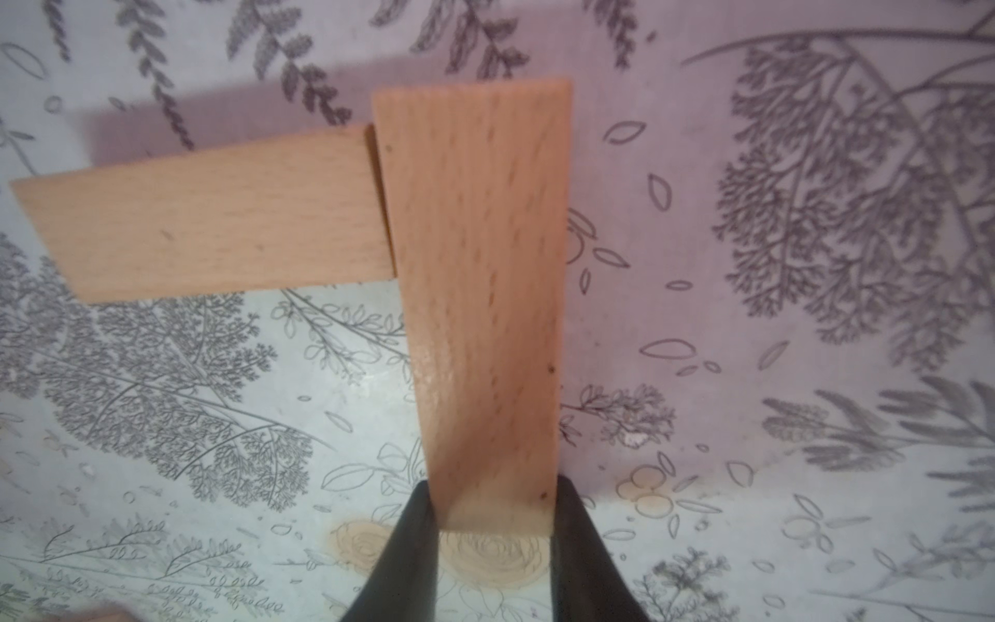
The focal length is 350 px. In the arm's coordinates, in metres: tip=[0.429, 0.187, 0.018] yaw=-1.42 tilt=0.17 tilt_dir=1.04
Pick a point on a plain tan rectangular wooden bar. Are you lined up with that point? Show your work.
Plain tan rectangular wooden bar: pixel (478, 441)
Going straight down, the gripper lands at: (493, 504)
Error right in the picture ≈ -0.002 m
Error up in the picture ≈ 0.029 m
Picture right, in the arm's axes = (cos(yaw), sin(yaw)) = (cos(-1.42), sin(-1.42)) = (0.150, -0.989)
Picture up, in the arm's axes = (-sin(yaw), cos(yaw)) = (0.989, 0.150)
Move = error right × picture right + error up × picture up = -0.002 × (0.150, -0.989) + 0.029 × (0.989, 0.150) = (0.028, 0.006) m
New position = tip + move = (0.429, 0.187) + (0.028, 0.006) = (0.457, 0.193) m
Distance to move = √(0.028² + 0.006²) = 0.029 m
Lined up (within 0.02 m)? 0.029 ≥ 0.02, so no
